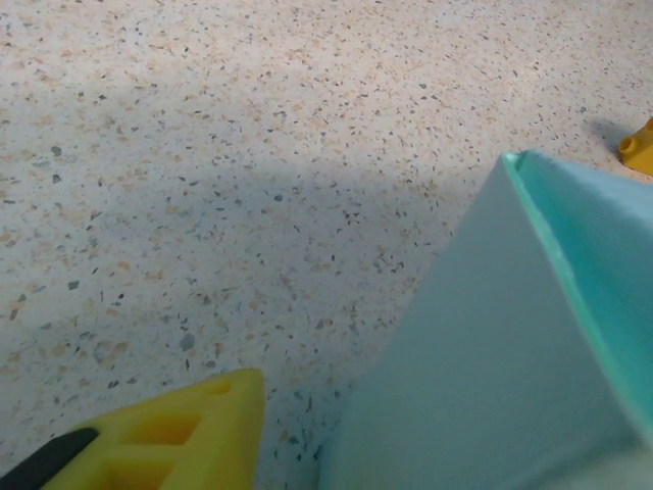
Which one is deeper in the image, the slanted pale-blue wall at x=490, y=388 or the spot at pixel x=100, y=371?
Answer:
the spot at pixel x=100, y=371
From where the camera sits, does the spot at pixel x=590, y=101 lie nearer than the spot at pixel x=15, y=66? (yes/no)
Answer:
no
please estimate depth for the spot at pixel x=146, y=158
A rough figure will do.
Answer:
roughly 147 millimetres
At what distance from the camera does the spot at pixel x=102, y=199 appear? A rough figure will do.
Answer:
roughly 136 millimetres
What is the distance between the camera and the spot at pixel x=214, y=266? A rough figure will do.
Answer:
roughly 135 millimetres
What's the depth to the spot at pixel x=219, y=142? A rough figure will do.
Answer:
roughly 159 millimetres
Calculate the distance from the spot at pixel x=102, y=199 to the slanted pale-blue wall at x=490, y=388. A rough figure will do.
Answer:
roughly 133 millimetres
